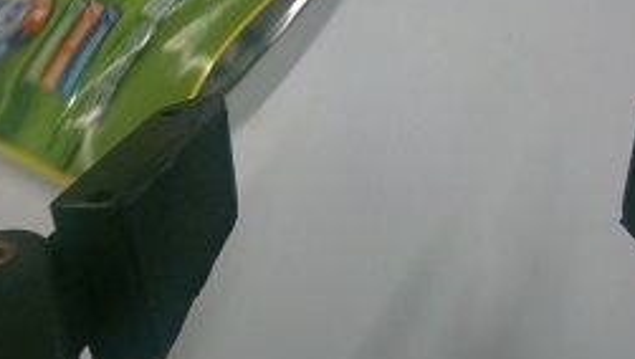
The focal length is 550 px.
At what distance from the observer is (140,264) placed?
3.07 inches

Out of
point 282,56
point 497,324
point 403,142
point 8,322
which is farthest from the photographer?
point 282,56

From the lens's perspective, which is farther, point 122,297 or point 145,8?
point 145,8

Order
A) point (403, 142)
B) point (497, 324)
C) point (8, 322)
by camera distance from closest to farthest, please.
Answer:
point (8, 322) → point (497, 324) → point (403, 142)

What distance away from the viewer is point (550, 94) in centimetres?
17.3

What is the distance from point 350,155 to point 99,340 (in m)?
0.10

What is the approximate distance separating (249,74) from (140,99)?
3.9 cm

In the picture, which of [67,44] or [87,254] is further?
[67,44]

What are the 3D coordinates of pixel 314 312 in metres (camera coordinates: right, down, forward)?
(0.000, 0.034, 0.144)

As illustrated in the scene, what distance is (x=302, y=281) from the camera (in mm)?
149

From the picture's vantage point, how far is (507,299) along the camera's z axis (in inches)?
5.44

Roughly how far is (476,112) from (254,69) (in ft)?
0.26

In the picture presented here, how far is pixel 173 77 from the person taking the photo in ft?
0.56

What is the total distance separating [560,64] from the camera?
179 millimetres

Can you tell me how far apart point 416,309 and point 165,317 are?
75mm

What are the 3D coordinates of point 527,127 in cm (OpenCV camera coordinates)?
(6.7, -1.6, 16.6)

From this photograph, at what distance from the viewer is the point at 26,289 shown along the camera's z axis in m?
0.07

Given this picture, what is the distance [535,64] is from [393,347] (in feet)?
0.36

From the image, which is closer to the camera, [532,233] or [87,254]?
[87,254]

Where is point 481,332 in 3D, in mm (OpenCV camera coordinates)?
(41, 38, 135)

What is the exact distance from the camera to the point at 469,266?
0.14 m

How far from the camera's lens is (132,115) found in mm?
170

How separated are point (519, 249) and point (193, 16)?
122mm
